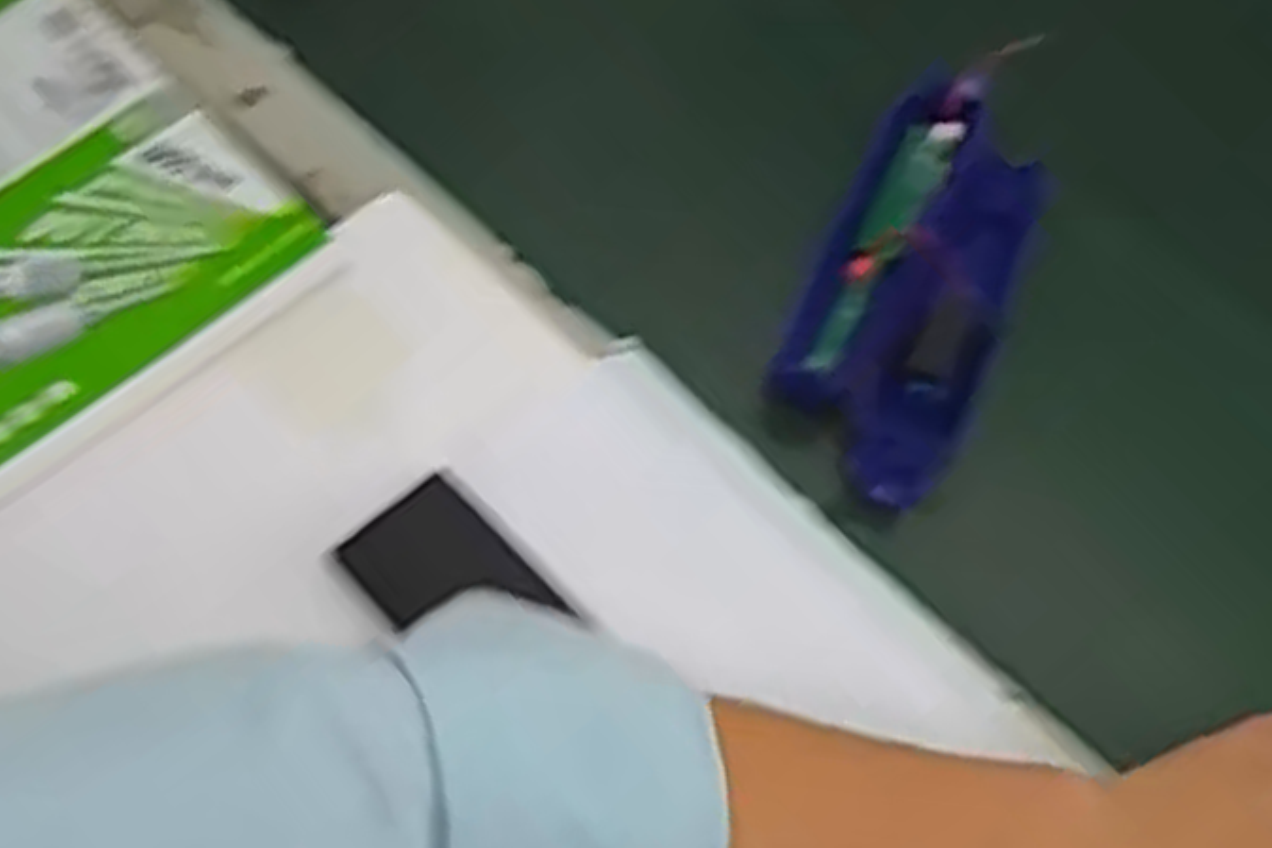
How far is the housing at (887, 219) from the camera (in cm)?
58.3
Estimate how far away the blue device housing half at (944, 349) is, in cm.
56.0
